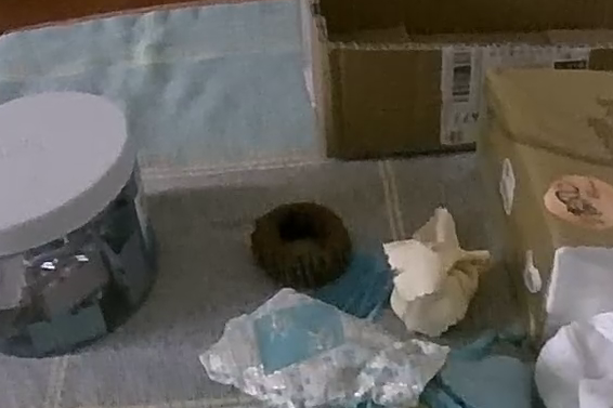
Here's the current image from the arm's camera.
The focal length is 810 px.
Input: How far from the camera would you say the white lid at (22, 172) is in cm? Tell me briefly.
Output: About 28.8 cm.
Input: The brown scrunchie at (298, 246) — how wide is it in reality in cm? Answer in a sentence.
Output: I'd say 4.1 cm.
